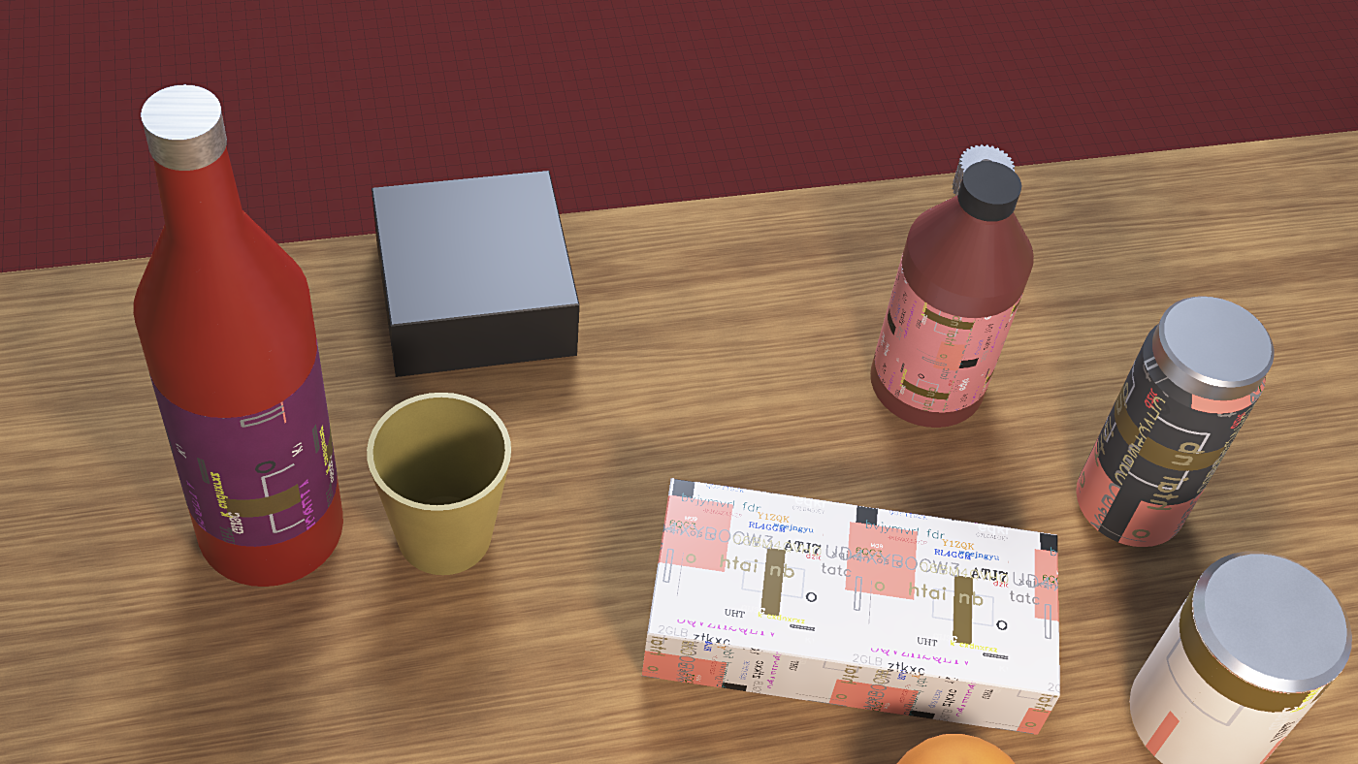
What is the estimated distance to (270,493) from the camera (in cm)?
80.6

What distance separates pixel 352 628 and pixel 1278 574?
0.455 metres

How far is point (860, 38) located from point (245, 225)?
5.978 ft

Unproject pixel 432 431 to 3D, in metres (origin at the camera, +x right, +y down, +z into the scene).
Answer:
(-0.127, 0.026, 0.872)

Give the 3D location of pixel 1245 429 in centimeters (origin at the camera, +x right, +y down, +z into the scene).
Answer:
(33.0, 2.8, 98.4)

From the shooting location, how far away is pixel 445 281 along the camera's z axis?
94.2 cm

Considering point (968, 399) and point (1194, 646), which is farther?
point (968, 399)

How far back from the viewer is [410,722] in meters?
0.833

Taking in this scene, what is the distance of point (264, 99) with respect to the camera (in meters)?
2.257

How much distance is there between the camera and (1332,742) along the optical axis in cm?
86.7

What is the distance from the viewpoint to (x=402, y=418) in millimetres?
854

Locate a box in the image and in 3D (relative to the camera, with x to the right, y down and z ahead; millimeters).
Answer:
(856,607), at (88, 112, 840)

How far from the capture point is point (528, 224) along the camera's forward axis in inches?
38.26

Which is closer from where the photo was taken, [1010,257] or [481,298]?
[1010,257]

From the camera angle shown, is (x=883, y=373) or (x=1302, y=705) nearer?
(x=1302, y=705)

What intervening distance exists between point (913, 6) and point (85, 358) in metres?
1.752

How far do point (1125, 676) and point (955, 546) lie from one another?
0.115 meters

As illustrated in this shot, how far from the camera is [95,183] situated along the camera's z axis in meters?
2.144
